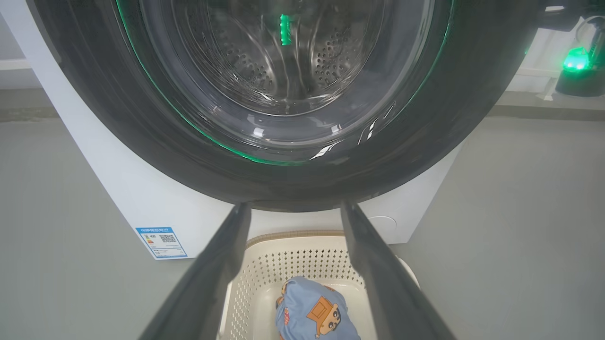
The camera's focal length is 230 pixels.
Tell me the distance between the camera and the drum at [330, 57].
approximately 319 mm
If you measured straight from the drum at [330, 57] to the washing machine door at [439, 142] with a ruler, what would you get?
approximately 188 mm
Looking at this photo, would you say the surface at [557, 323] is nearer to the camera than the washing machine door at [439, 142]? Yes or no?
no
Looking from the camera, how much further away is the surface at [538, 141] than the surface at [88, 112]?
approximately 752 mm
